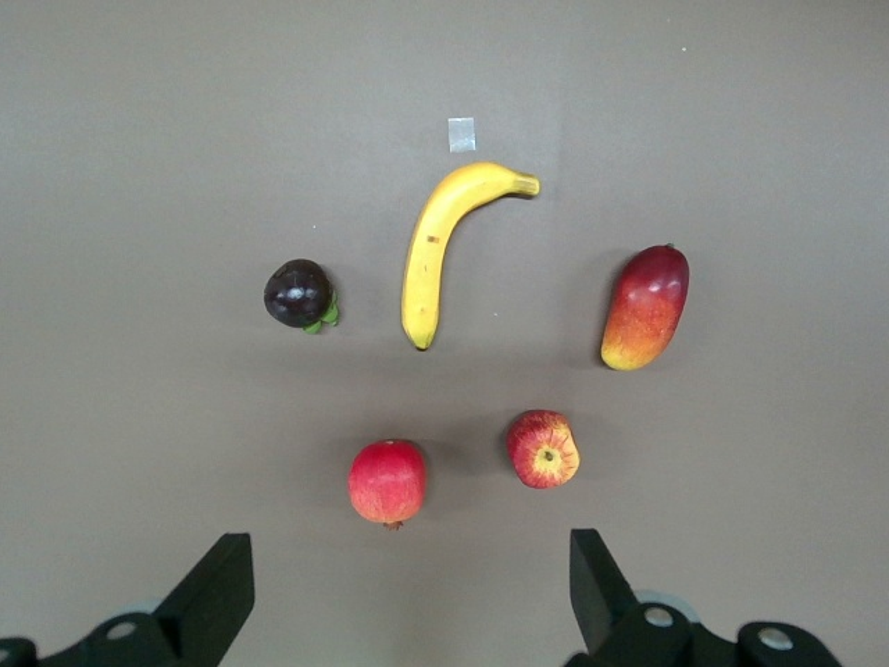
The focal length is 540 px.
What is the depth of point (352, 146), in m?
0.500
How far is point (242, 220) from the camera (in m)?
0.512
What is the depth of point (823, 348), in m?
0.539
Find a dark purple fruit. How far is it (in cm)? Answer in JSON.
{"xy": [300, 295], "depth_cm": 47.2}
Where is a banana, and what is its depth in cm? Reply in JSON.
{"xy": [477, 184], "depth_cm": 47.4}
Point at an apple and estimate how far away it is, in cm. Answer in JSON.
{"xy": [542, 448], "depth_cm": 49.1}
